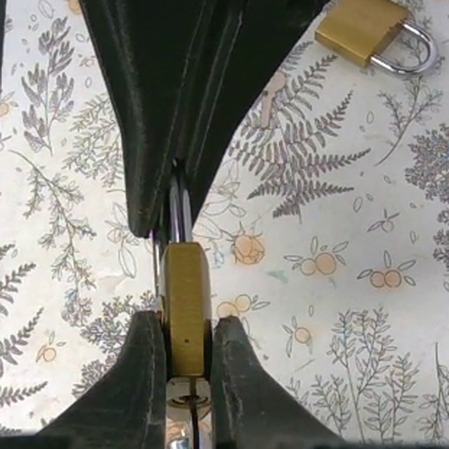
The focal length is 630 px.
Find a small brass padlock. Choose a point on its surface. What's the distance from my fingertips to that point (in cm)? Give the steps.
Where the fingertips would meet: pixel (194, 329), depth ≈ 14.9 cm
Small brass padlock: pixel (360, 28), depth ≈ 38.7 cm
Forward = object depth − fingertip depth = 38.7 − 14.9 = 23.8 cm
Right of the fingertips ≈ 10.2 cm
Down from the fingertips ≈ -15.8 cm
Total distance = √(forward² + right² + down²) = √(23.8² + 10.2² + (-15.8)²) = 30.3 cm
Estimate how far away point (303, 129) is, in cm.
38.3
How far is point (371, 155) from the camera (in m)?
0.370
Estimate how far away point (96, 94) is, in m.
0.412
